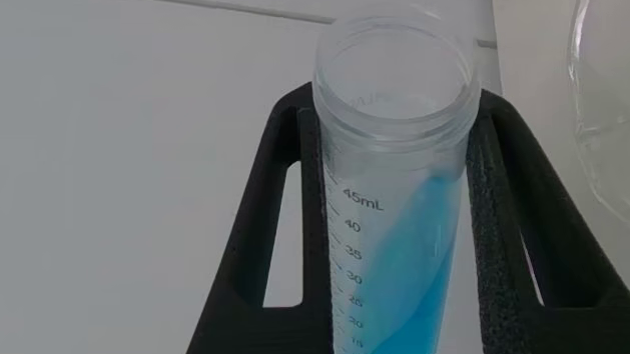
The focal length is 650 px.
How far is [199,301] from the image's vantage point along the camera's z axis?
1.188ft

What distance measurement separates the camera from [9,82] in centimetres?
37.4

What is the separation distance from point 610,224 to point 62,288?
11.45 inches

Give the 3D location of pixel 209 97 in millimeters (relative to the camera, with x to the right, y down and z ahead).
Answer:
(-64, -50, 400)

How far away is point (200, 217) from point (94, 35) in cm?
13.1

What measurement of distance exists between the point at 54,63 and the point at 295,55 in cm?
14.8

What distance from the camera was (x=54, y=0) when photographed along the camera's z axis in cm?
39.4

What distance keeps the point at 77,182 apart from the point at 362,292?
0.879 ft

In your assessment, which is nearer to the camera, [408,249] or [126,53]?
[408,249]

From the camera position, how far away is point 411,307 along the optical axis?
0.477ft

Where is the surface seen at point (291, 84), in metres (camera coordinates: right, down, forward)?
(-0.014, -0.060, 0.416)

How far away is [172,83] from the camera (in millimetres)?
397

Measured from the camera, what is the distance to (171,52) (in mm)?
403

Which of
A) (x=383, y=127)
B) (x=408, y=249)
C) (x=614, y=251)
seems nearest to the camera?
(x=383, y=127)

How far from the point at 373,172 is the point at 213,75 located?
0.304 metres

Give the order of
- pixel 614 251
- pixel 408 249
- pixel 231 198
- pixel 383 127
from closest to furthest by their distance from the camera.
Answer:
1. pixel 383 127
2. pixel 408 249
3. pixel 614 251
4. pixel 231 198

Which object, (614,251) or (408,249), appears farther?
(614,251)

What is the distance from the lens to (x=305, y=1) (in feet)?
1.437

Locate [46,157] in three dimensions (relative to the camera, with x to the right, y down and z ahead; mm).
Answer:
(-150, -12, 367)

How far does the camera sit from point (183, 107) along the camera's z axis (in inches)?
15.52

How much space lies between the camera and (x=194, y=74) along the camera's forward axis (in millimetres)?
402

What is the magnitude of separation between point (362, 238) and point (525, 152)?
3.9 centimetres
